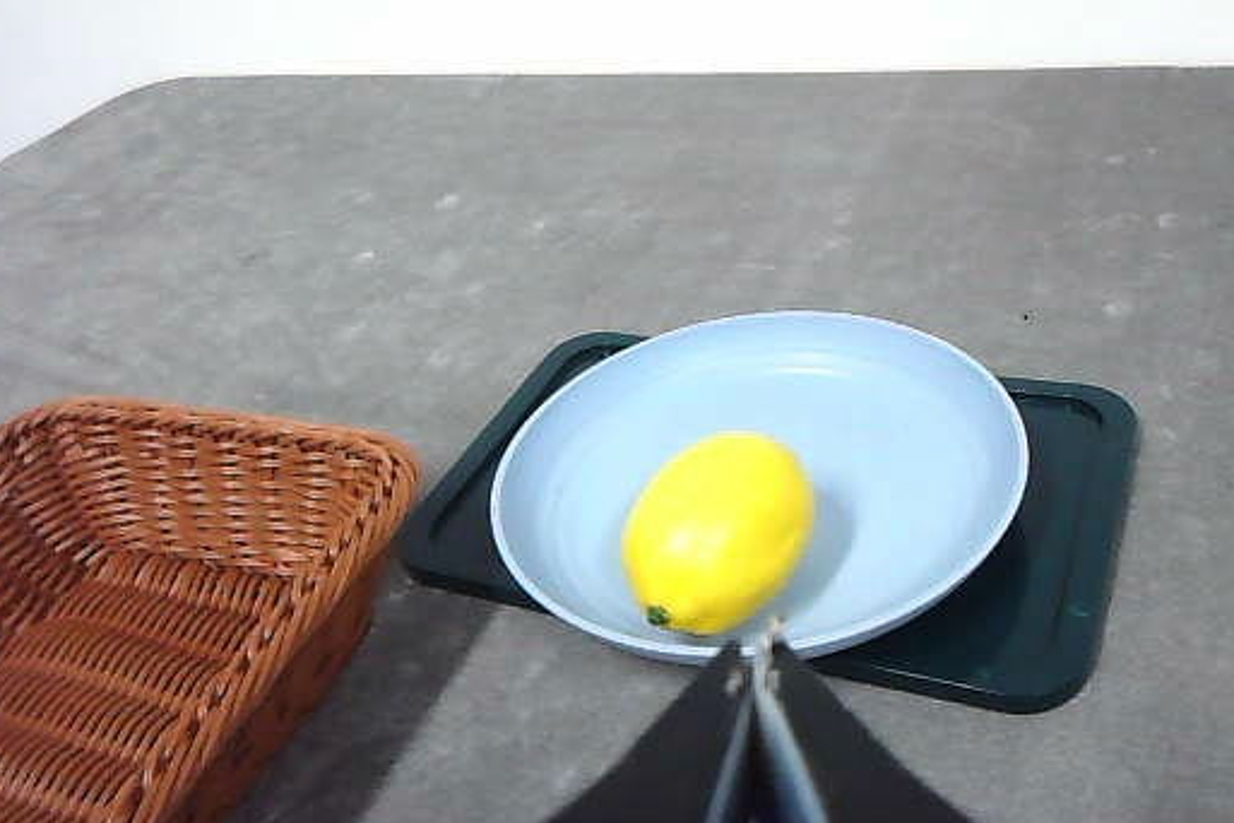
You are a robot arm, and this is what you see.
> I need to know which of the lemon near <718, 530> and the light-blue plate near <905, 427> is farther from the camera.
the light-blue plate
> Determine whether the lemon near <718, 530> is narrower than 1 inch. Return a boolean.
false
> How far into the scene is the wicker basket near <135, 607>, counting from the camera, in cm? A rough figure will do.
about 42 centimetres
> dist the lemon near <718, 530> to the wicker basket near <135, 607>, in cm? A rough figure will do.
about 24 centimetres
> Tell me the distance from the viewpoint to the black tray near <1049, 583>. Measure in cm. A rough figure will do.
about 37 centimetres
